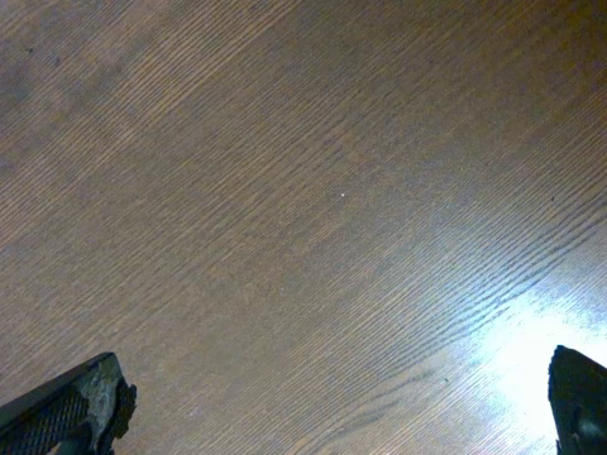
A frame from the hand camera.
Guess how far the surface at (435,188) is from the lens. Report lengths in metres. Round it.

Roughly 0.30 metres from the viewpoint.

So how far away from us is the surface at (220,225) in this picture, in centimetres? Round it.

Roughly 30 centimetres.

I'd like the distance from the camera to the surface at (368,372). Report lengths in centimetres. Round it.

The depth is 31 centimetres.

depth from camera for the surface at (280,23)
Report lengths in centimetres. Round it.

About 29 centimetres.

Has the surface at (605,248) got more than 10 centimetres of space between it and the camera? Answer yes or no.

Yes.

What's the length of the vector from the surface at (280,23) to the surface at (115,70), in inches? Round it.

roughly 5 inches

